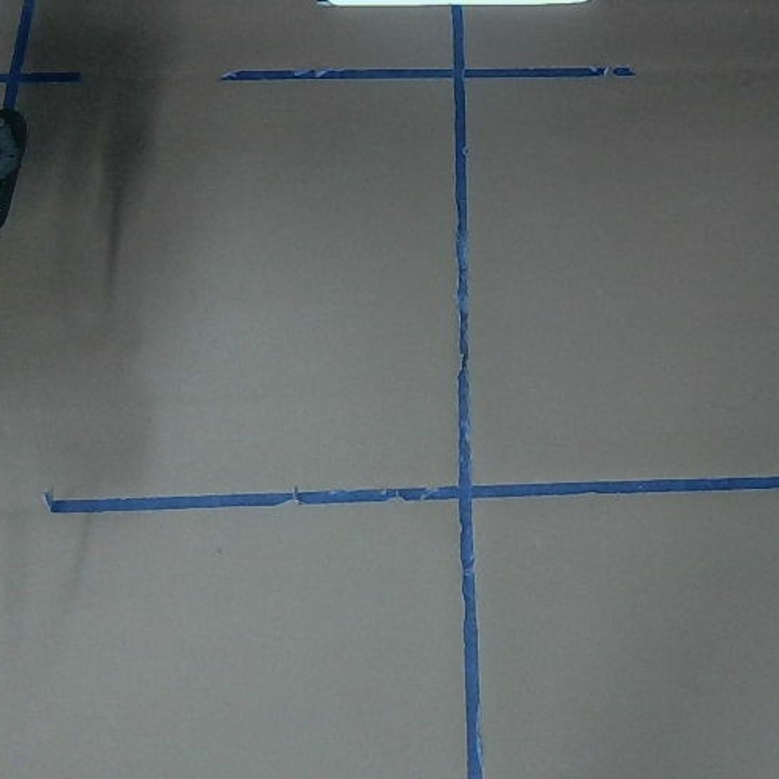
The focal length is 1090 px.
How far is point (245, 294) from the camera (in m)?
0.892
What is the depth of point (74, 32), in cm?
99.2
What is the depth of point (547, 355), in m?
0.884
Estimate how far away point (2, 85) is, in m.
0.968
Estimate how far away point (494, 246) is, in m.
0.919
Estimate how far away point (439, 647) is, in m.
0.788
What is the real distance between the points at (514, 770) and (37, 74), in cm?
72.5
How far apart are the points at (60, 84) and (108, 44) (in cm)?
5.8
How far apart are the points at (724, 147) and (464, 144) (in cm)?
23.2
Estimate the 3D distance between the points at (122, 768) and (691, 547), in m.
0.430
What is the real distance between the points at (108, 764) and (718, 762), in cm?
42.2
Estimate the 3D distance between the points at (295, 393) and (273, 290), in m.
0.092
